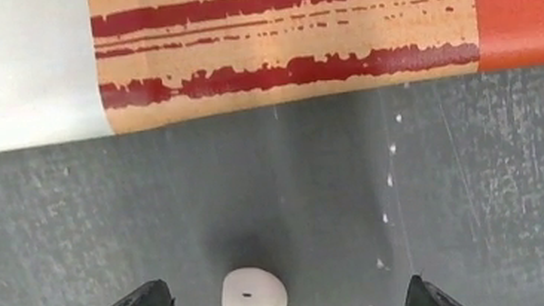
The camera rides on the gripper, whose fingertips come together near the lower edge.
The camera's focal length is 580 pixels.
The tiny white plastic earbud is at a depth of 16 centimetres.
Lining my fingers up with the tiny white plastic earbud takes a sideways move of 1 centimetre left.
